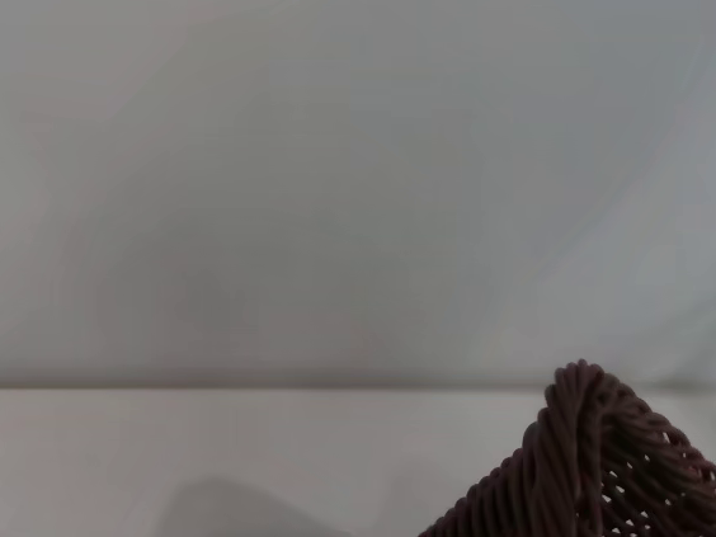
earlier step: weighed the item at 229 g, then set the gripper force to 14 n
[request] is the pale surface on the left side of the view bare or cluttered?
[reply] bare
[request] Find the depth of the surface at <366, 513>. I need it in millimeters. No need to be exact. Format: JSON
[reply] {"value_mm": 405}
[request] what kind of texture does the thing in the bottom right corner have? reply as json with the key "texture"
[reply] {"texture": "woven"}
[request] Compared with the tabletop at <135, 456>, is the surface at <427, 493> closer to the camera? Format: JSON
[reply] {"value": false}
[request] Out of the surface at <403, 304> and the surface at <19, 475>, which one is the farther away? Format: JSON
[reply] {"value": "surface at <403, 304>"}
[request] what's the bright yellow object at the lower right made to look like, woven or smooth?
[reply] it's dark brown, not yellow, and looks woven
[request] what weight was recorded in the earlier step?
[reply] the recorded weight was 229 g.
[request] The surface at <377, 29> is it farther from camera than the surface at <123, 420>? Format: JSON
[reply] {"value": false}
